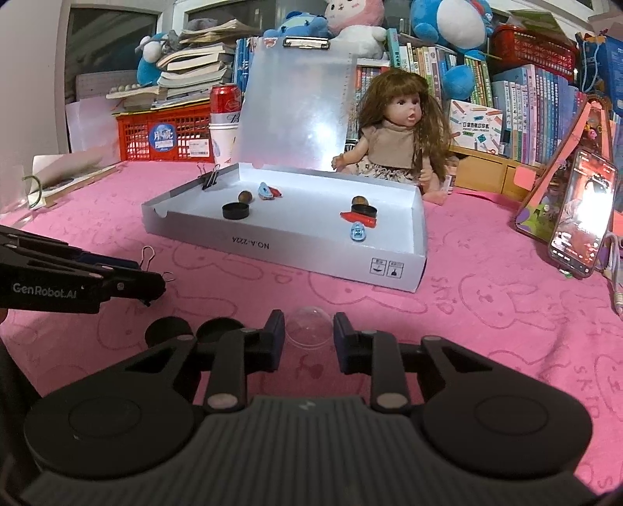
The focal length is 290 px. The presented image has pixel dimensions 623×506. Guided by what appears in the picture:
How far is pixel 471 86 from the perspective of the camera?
0.452 m

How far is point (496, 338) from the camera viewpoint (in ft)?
0.607

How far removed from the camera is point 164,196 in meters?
0.329

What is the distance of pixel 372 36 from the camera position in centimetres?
52.0

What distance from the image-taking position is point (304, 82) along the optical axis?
20.91 inches

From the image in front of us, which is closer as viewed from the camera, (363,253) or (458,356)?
(458,356)

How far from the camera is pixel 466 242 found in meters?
0.331

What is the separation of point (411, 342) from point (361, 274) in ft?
0.245

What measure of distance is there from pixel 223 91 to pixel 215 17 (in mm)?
522

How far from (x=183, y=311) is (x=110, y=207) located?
0.309 meters

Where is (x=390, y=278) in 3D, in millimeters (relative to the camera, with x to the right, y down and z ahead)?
(68, 25, 234)

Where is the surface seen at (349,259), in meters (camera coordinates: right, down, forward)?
(0.034, 0.009, 0.238)

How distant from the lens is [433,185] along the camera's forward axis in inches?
18.00

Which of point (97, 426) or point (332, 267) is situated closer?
point (97, 426)

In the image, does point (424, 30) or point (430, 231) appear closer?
point (430, 231)

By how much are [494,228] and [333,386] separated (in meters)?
0.367

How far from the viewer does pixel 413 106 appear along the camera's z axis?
43.1 cm
